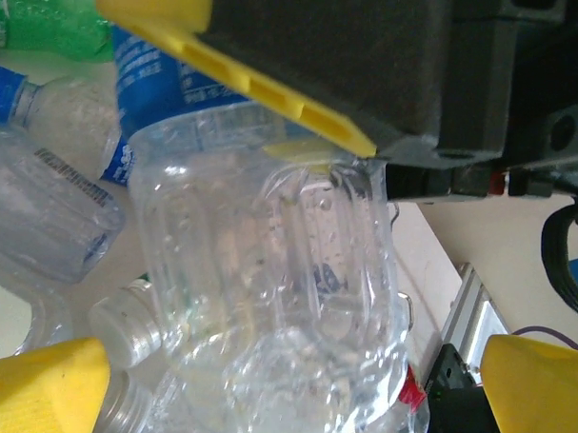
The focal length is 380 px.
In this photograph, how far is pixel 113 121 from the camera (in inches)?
8.62

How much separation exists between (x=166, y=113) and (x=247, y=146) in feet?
0.060

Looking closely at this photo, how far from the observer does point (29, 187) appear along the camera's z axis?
0.174m

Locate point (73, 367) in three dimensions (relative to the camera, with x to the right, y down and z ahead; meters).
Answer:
(-0.047, 0.033, 0.081)

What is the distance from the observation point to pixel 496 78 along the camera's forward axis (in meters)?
0.054

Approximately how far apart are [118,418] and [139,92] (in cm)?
17.4

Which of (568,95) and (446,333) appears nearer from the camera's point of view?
(568,95)

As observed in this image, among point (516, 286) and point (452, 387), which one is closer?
point (452, 387)

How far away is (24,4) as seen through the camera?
213 millimetres

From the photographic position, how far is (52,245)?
0.580ft

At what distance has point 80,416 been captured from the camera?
84mm

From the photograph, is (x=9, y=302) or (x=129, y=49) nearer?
(x=129, y=49)

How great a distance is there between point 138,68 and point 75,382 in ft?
0.228

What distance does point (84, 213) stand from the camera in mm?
188

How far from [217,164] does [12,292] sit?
12.9cm

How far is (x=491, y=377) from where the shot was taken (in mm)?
89

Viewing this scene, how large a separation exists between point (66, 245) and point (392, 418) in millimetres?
278

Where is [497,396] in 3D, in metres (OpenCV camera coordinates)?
(0.049, 0.042, 0.087)

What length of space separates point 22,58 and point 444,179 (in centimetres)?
29.0

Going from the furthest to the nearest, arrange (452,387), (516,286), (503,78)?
(516,286) > (452,387) > (503,78)

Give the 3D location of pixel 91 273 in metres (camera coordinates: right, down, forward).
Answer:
(-0.121, 0.035, 0.228)

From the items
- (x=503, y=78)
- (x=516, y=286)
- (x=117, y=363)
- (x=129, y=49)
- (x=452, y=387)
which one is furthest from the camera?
(x=516, y=286)

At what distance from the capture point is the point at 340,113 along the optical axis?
0.051 meters
